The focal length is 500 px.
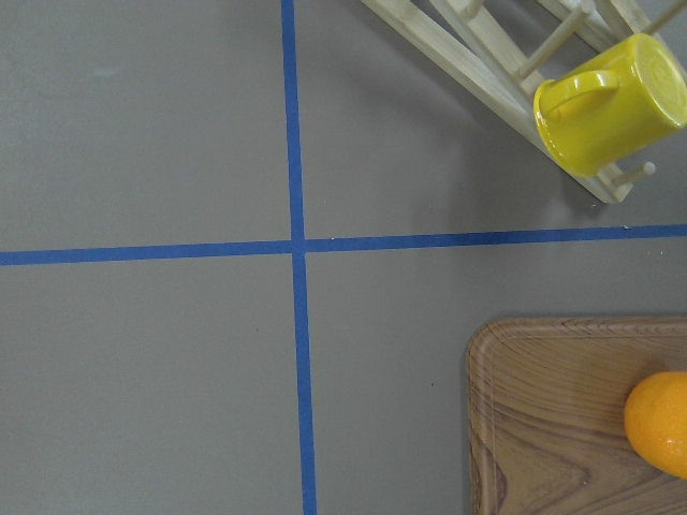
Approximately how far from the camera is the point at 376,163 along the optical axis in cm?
39.4

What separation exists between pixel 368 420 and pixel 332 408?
0.029 metres

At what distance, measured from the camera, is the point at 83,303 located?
36.8cm

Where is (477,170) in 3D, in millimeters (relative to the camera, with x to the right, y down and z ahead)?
(107, -72, 399)

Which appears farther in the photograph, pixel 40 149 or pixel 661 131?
pixel 40 149

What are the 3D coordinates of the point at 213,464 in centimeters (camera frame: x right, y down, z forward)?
(-9.5, 14.9, 36.4)

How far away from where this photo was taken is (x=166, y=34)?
15.40 inches

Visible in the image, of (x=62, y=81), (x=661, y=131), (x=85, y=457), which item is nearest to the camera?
(x=661, y=131)

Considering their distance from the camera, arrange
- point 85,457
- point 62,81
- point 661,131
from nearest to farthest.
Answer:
point 661,131 → point 85,457 → point 62,81

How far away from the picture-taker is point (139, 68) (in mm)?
387

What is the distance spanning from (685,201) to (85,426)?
0.502 meters

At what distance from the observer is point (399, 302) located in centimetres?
38.4

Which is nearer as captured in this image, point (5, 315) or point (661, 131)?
point (661, 131)

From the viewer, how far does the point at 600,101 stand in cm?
30.5

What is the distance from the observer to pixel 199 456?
0.363 m

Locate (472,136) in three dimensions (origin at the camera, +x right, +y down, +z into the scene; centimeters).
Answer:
(10.4, -9.9, 40.1)

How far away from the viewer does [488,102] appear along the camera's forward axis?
1.303 feet

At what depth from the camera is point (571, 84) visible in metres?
0.303

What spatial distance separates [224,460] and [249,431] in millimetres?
27

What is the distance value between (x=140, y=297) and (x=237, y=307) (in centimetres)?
7.2

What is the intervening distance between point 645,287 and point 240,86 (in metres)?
0.361

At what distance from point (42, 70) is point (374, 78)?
0.257 m
